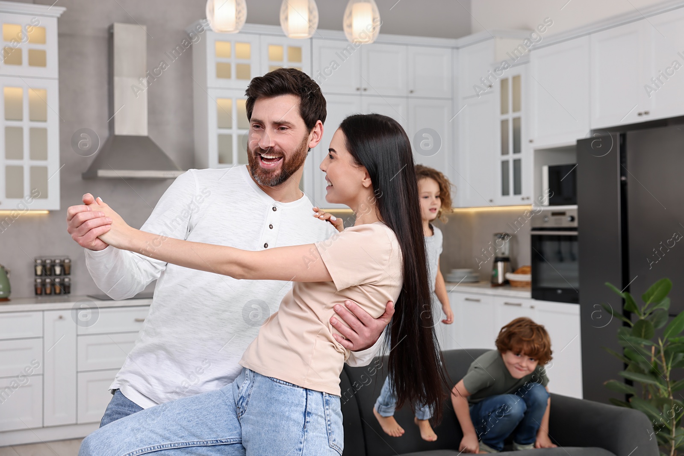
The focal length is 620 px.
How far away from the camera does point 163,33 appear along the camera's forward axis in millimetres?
4867

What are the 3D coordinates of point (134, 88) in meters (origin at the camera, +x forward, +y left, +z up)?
(4.59, 1.53, 1.04)

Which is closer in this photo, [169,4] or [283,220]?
[283,220]

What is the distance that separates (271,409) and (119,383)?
547mm

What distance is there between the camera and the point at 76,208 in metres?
1.10

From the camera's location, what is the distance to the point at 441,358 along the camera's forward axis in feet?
4.63

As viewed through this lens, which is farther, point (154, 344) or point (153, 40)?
point (153, 40)

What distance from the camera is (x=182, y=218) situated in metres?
1.48

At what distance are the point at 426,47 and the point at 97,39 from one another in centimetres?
260

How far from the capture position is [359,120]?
4.32 feet

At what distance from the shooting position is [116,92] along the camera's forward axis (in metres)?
4.53

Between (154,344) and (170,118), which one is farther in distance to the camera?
(170,118)

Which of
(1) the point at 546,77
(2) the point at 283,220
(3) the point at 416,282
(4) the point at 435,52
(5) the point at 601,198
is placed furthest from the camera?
(4) the point at 435,52

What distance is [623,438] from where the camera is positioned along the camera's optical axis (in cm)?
240

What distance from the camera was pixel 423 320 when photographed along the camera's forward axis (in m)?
1.36

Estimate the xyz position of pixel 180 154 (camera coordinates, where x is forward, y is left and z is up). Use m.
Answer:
(4.98, 1.30, 0.59)

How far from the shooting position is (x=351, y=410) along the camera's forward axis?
2.53 m

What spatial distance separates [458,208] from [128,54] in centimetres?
300

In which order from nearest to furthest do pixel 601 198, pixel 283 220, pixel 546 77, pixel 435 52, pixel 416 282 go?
pixel 416 282 < pixel 283 220 < pixel 601 198 < pixel 546 77 < pixel 435 52

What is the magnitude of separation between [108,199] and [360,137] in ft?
12.6

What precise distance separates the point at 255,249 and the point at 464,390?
1456 millimetres

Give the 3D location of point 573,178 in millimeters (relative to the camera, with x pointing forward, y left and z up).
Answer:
(4145, -1544, 329)

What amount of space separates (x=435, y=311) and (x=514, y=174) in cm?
231
